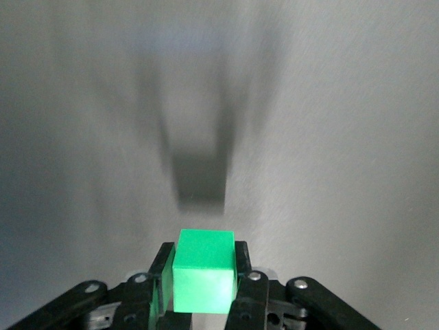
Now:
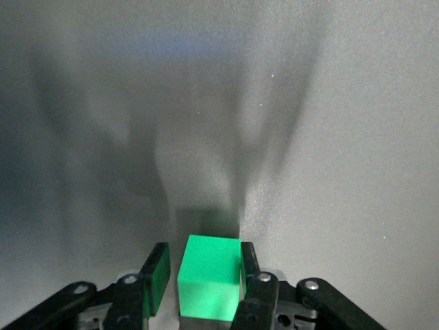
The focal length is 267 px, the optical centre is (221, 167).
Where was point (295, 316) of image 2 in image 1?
on the gripper
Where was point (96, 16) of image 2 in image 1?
[75, 174]
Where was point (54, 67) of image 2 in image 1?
[53, 201]
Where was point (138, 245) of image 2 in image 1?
hidden
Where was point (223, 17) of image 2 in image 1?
[151, 170]
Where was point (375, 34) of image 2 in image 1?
[250, 172]
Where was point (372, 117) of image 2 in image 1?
[262, 217]
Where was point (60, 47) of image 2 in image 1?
[55, 191]
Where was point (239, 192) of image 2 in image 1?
hidden
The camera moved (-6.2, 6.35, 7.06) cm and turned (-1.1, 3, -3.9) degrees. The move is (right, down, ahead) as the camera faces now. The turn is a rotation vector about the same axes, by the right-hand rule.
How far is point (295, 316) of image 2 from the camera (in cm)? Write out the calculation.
Same point in image 1: it moves with the camera, so can't triangulate
Depth by eye: about 10.5 cm
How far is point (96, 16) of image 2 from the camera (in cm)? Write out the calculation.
Same point in image 1: (75, 174)
Lens distortion: small
With the camera's turn undone = (75, 174) rotated by (1.1, -3, 3.9) degrees = (56, 158)
Shift in y = 158 - 16 = 142 px
Pixels from centre = 158 - 167 = -9 px
Depth = (focal length * move down - pixels from centre * move ahead) / shift = (267 * 6.35 - (-9) * 7.06) / 142 = (1695.45 - (-63.54)) / 142 = 1758.99 / 142 = 12.4 cm
